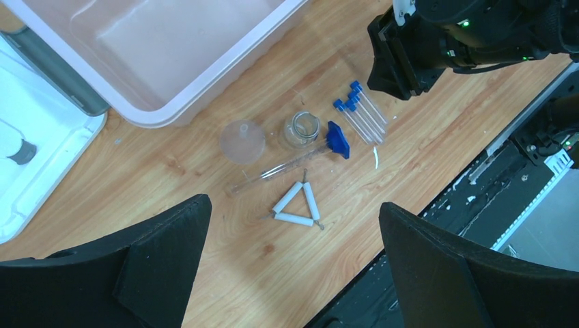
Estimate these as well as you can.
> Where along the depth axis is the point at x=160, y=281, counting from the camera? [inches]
Approximately 3.8 in.
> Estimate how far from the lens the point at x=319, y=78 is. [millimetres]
The point at x=319, y=78 sits about 442 mm away.
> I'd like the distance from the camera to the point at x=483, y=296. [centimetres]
Approximately 6.7 cm.
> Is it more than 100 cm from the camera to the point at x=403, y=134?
No.
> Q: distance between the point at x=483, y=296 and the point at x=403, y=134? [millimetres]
421 mm or so.
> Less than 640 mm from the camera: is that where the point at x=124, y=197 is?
Yes.
